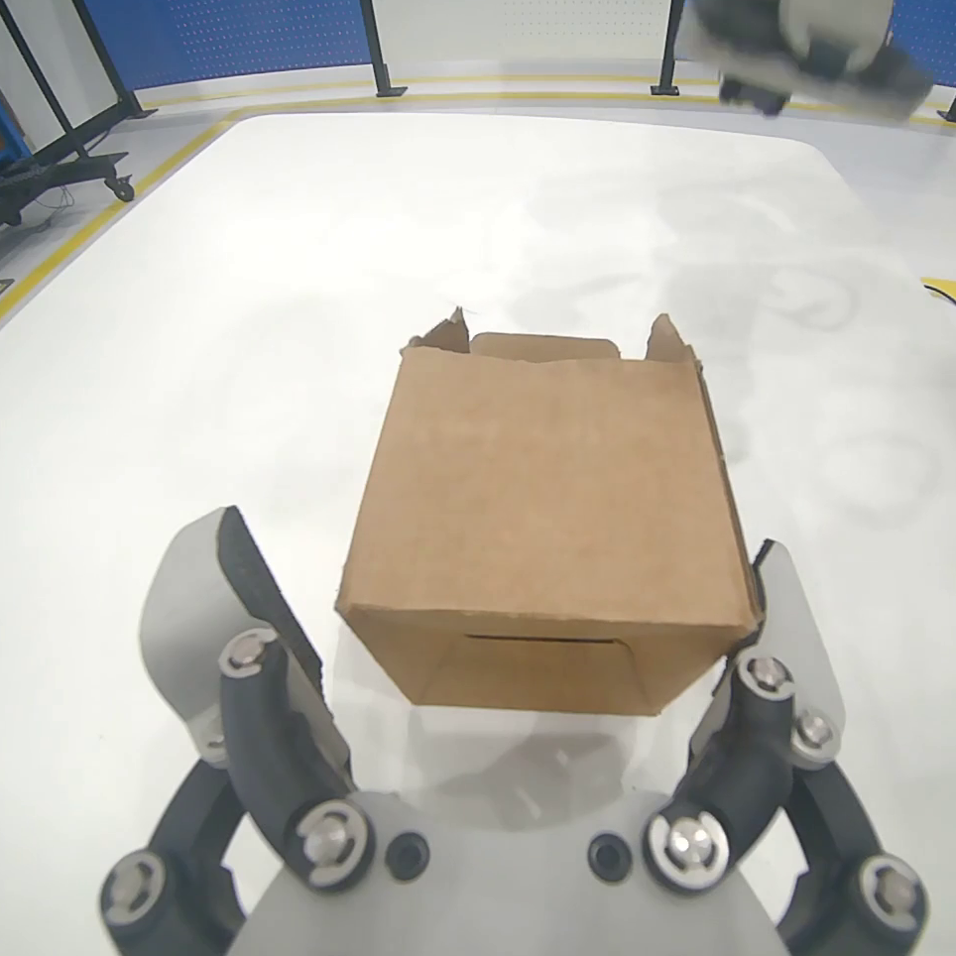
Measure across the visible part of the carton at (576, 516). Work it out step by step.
Actual size: about 8.3 cm
Edge pixels: (356, 521), (737, 514)
Size in pixels = sqrt((737 - 356)^2 + (521 - 514)^2) = 381 px
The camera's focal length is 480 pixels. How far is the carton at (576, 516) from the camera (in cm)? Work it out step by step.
Distance from the camera = focal length * actual size / size in pixels = 480 * 8.3 / 381 = 10.5 cm
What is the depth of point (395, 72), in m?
2.340
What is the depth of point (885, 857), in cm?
6.3
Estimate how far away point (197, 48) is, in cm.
225.0
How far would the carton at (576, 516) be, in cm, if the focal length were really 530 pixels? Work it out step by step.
Distance from the camera = focal length * actual size / size in pixels = 530 * 8.3 / 381 = 11.5 cm
